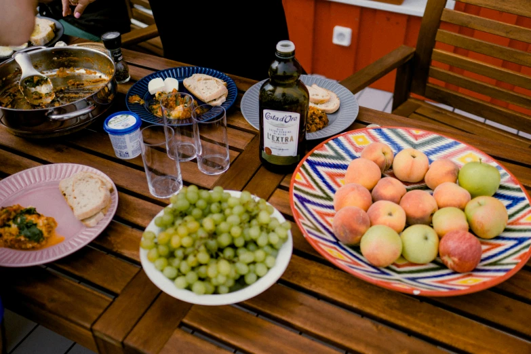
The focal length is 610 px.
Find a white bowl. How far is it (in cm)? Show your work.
Pixel: (220, 298)
Endpoints: (150, 280), (286, 265)
Apparent size = sqrt((286 - 150)^2 + (280 - 265)^2) = 137 px
Physical size ≈ 20.4 cm
Distance = focal length * physical size / apparent size = 610 * 20.4 / 137 = 90.8 cm
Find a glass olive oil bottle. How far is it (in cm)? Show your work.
Pixel: (283, 112)
Endpoints: (280, 172), (285, 41)
Apparent size = sqrt((285 - 280)^2 + (172 - 41)^2) = 131 px
Physical size ≈ 23.8 cm
Distance = focal length * physical size / apparent size = 610 * 23.8 / 131 = 110.8 cm
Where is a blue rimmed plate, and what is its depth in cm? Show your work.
Pixel: (333, 117)
Endpoints: (240, 104), (358, 109)
Apparent size = sqrt((358 - 240)^2 + (109 - 104)^2) = 118 px
Physical size ≈ 26.3 cm
Distance = focal length * physical size / apparent size = 610 * 26.3 / 118 = 136.0 cm
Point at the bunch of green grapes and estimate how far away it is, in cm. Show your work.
Pixel: (215, 241)
Endpoints: (140, 245), (287, 235)
Apparent size = sqrt((287 - 140)^2 + (245 - 235)^2) = 147 px
Physical size ≈ 22.5 cm
Distance = focal length * physical size / apparent size = 610 * 22.5 / 147 = 93.4 cm
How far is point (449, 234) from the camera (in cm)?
97.2
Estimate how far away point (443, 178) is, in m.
1.095
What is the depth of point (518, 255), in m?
0.968
